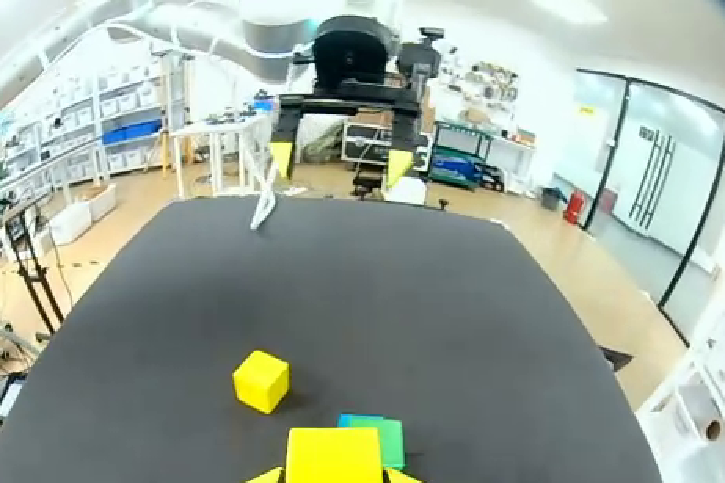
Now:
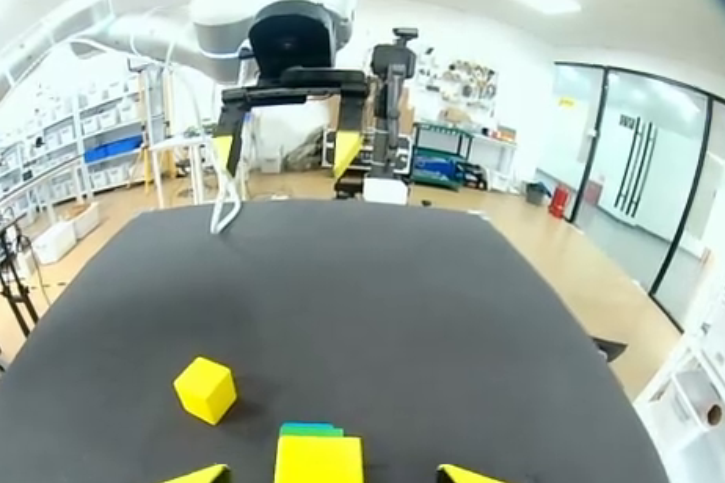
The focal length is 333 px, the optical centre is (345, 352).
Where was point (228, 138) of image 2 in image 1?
[287, 145]
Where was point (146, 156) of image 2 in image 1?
[165, 141]
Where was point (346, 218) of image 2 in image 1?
[377, 219]
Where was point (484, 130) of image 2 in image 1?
[503, 133]
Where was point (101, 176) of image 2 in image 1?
[118, 158]
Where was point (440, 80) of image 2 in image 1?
[462, 80]
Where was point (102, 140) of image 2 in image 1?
[121, 123]
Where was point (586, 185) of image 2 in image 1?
[602, 194]
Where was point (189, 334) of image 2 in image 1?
[234, 327]
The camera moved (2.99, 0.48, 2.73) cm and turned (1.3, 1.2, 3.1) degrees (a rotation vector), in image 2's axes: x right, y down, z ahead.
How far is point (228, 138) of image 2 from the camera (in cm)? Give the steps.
Match in image 1: (287, 145)
Lens distortion: too large to triangulate
Depth by eye: about 22.5 cm
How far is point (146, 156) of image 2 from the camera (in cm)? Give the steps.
Match in image 1: (165, 141)
Lens distortion: too large to triangulate
Depth by eye: about 286.5 cm
